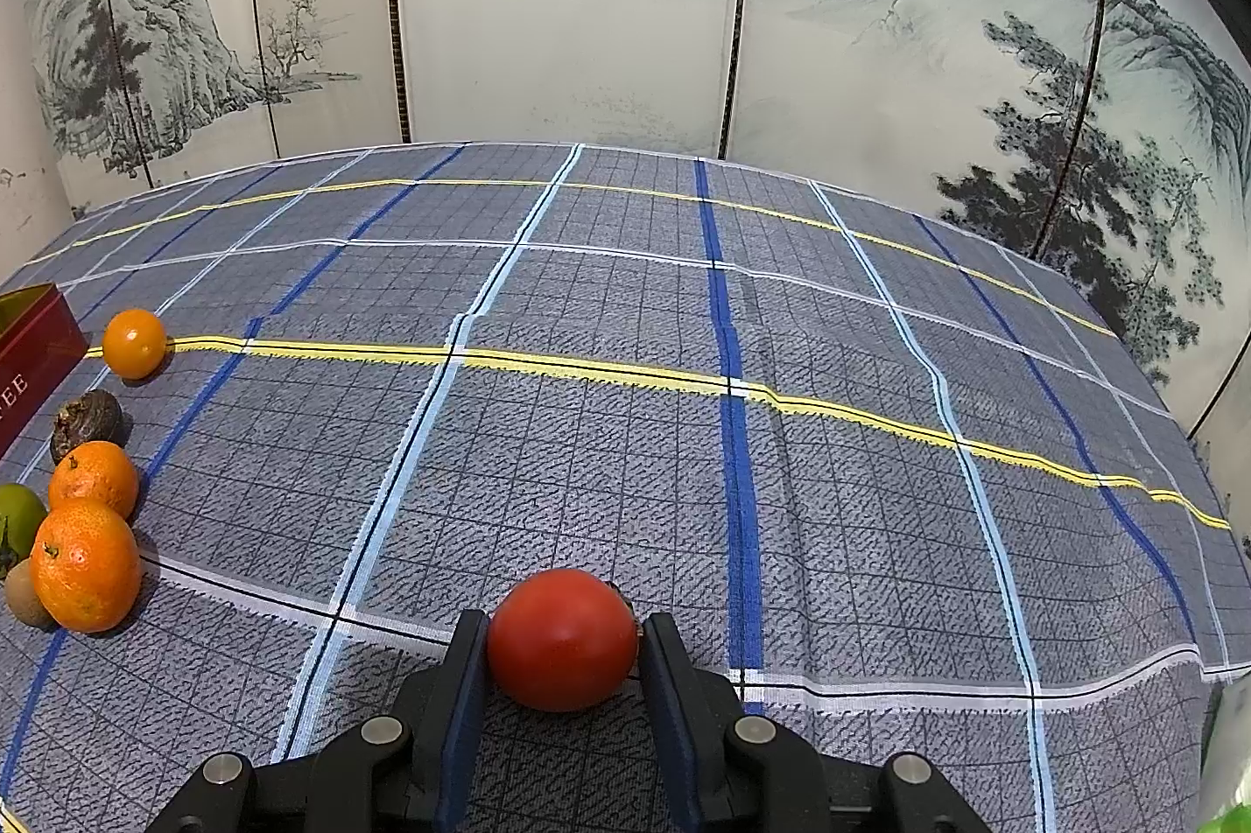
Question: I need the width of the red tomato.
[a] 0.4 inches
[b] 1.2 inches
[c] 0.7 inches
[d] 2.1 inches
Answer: [b]

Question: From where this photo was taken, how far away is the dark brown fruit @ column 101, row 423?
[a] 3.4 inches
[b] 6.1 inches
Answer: [b]

